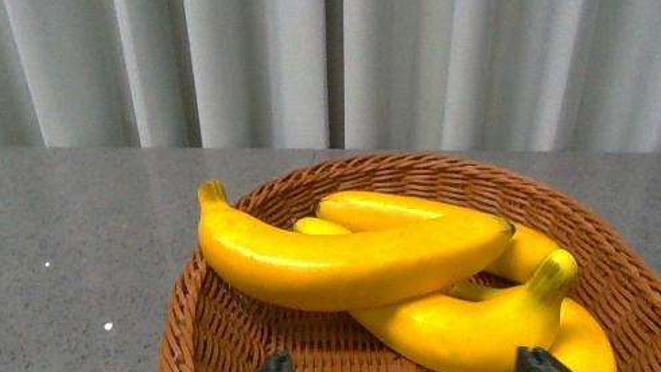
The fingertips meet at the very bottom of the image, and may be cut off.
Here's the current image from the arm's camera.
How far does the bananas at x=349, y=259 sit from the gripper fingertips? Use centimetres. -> 18.7 centimetres
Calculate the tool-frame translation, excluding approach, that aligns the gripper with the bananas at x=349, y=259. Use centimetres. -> 0.5 centimetres left, then 8.2 centimetres down
